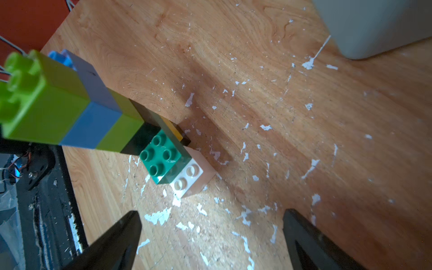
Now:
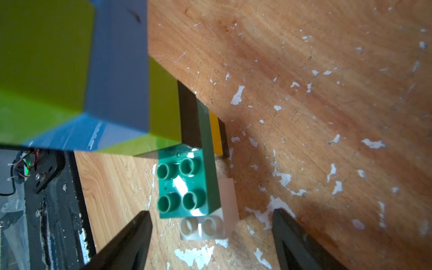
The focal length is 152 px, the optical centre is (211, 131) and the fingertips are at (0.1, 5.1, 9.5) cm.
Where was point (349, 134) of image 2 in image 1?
[253, 122]
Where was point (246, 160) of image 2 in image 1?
[193, 145]
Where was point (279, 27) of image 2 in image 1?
[217, 51]
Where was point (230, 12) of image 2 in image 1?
[186, 39]
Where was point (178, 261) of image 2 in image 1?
[146, 222]
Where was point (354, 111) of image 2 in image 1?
[257, 107]
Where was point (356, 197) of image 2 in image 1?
[255, 161]
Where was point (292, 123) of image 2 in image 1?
[222, 117]
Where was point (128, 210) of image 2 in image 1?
[110, 192]
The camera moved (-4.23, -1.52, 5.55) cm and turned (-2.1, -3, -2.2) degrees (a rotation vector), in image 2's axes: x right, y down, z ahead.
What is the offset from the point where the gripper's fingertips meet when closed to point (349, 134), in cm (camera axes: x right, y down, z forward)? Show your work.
Match in image 1: (253, 122)
Lens distortion: small
Corrected for the turn = (253, 122) rotated by (2.1, 3, 2.2) degrees = (262, 118)
Shift in x = 262 - 349 = -87 px
Pixels from centre = 262 - 211 = 51 px
Depth = (focal length * move right - pixels from centre * move ahead) / shift = (152 * (-4.23) - 51 * 5.55) / (-87) = (-642.96 - 283.05) / (-87) = -926.01 / (-87) = 10.6 cm
Right of the camera = (x - centre x) * depth / focal length = (349 - 211) * 10.6 / 152 = 9.6 cm
Down from the camera = (y - centre y) * depth / focal length = (134 - 131) * 10.6 / 152 = 0.2 cm
From the fingertips = (right, down, depth) - fingertips = (9.6, 0.2, 10.6) - (0.1, 5.1, 9.5) = (9.5, -4.9, 1.1) cm
Between the fingers? no
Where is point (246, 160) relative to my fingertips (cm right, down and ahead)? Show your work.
Match in image 1: (193, 145)
Lens distortion: small
Corrected for the turn = (193, 145) rotated by (2.1, 3, 2.2) degrees = (201, 139)
Shift in x = 201 - 246 = -45 px
Pixels from centre = 201 - 211 = -10 px
Depth = (focal length * move right - pixels from centre * move ahead) / shift = (152 * (-4.23) - (-10) * 5.55) / (-45) = (-642.96 - (-55.5)) / (-45) = -587.46 / (-45) = 13.1 cm
Right of the camera = (x - centre x) * depth / focal length = (246 - 211) * 13.1 / 152 = 3.0 cm
Down from the camera = (y - centre y) * depth / focal length = (160 - 131) * 13.1 / 152 = 2.5 cm
From the fingertips = (right, down, depth) - fingertips = (3.0, 2.5, 13.1) - (0.1, 5.1, 9.5) = (2.9, -2.6, 3.6) cm
Between the fingers? no
